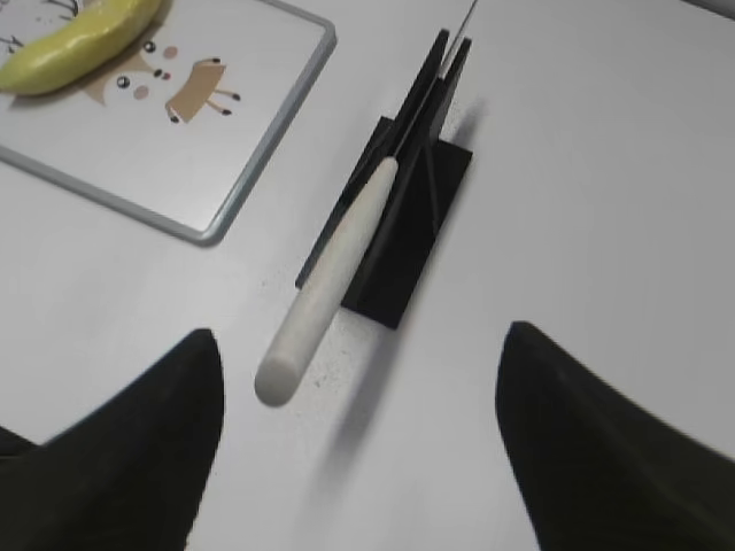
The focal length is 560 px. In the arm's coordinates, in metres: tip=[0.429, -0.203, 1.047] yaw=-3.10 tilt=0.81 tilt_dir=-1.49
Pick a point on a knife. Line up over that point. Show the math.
Knife: at (334, 288)
Spot straight below the gripper: (376, 443)
Offset right in the picture ~ -0.015 m
Offset up in the picture ~ 0.055 m
Picture right, in the arm's axes = (cos(yaw), sin(yaw)) = (cos(-3.10), sin(-3.10)) = (-0.999, -0.042)
Picture up, in the arm's axes = (-sin(yaw), cos(yaw)) = (0.042, -0.999)
Move = offset right * picture right + offset up * picture up = -0.015 * (-0.999, -0.042) + 0.055 * (0.042, -0.999) = (0.017, -0.054) m
Target = tip + move = (0.429, -0.203) + (0.017, -0.054) = (0.446, -0.257) m
Length of the move = sqrt(0.017**2 + (-0.054)**2) = 0.057 m
Lined up before the move (within 0.02 m)? 0.057 >= 0.02, so no
